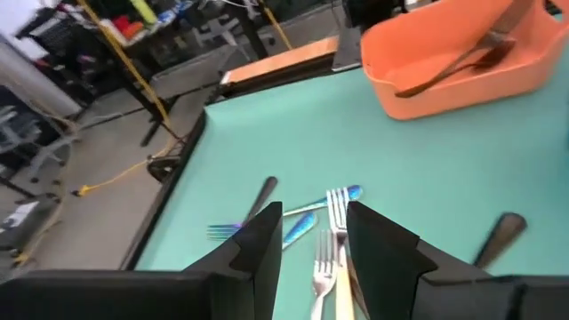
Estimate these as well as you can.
From where the picture was taken, the tan-handled silver fork located at column 336, row 208 is about 13.2 inches away.
From where the picture was taken, point column 92, row 205 is about 94.4 inches away.
From where the picture was taken, point column 222, row 158 is about 19.7 inches away.
From where the picture was taken, point column 125, row 221 is about 80.2 inches away.
From where the picture was taken, point column 376, row 299 is about 3.1 inches away.
From where the picture was taken, point column 299, row 202 is about 14.4 inches away.
Point column 438, row 88 is at a depth of 12.7 inches.
The camera sees point column 75, row 69 at a depth of 80.7 inches.
